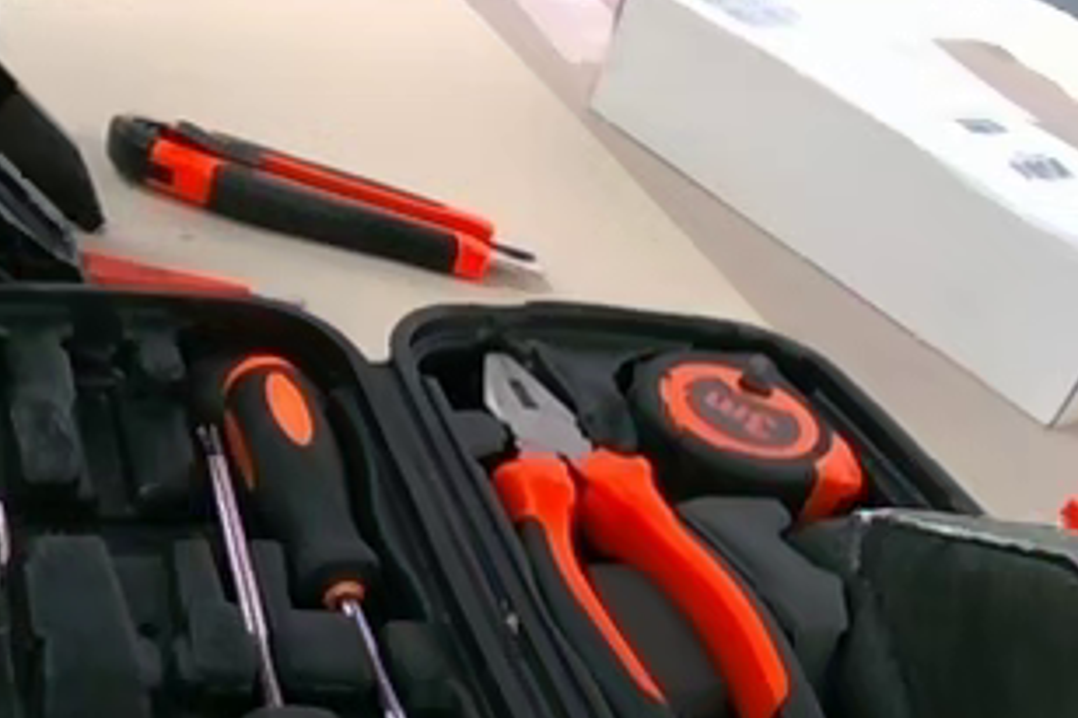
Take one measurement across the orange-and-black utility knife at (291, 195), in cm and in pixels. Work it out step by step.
Physical size ≈ 15.0 cm
Opposite edges: (109, 141), (528, 267)
Size in the image = √((528 - 109)² + (267 - 141)²) = 438 px
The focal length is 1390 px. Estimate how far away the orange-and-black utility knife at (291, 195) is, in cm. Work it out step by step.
Depth = focal length × physical size / size in the image = 1390 × 15.0 / 438 = 47.6 cm
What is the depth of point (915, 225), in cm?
49.9
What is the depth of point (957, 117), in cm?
52.4
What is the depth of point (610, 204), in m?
0.543
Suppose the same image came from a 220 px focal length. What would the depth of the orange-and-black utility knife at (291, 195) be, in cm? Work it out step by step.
Depth = focal length × physical size / size in the image = 220 × 15.0 / 438 = 7.5 cm
